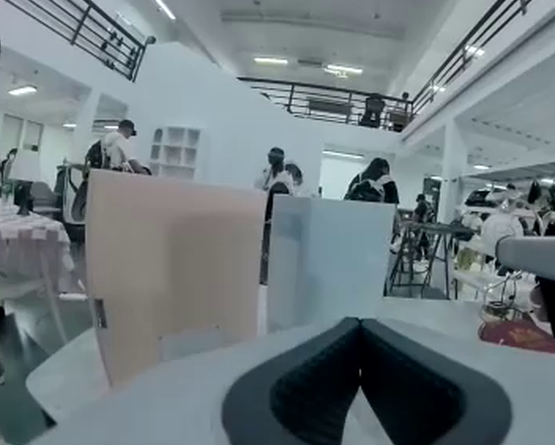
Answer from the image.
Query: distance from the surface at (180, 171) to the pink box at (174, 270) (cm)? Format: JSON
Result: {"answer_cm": 400}
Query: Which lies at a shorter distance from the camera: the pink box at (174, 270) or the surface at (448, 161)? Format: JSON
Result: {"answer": "pink box at (174, 270)"}
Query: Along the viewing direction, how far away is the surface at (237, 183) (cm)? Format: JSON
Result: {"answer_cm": 398}
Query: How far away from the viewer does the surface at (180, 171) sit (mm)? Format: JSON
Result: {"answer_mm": 3946}
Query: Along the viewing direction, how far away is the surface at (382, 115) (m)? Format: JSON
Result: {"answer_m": 4.89}
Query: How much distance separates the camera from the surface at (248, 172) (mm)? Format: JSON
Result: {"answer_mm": 3923}
